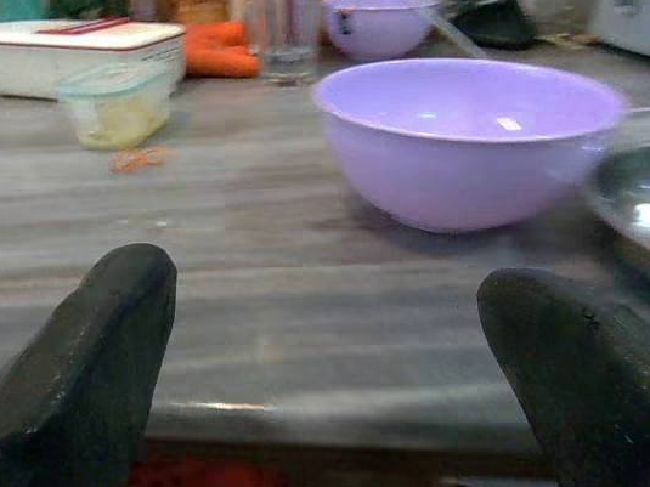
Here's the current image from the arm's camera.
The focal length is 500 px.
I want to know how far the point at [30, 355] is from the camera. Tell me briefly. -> Roughly 6.2 centimetres from the viewpoint.
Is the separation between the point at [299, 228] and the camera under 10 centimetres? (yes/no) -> no
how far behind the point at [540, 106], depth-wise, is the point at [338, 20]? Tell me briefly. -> 28.7 centimetres, approximately.
